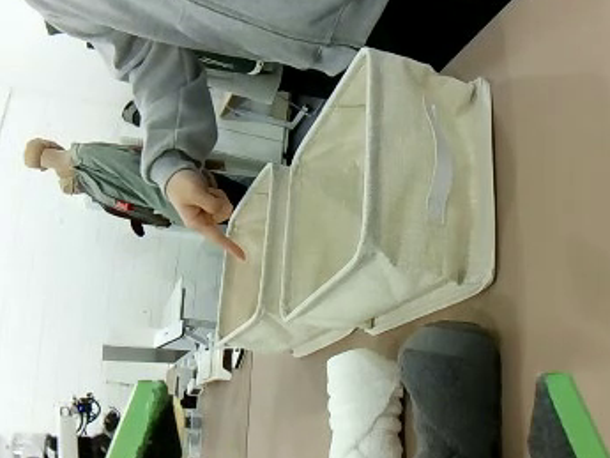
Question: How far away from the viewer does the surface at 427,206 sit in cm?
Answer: The surface at 427,206 sits about 54.9 cm away.

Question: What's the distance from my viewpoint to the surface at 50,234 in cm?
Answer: 568.9 cm, roughly.

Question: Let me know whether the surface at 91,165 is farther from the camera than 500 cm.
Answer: Nope

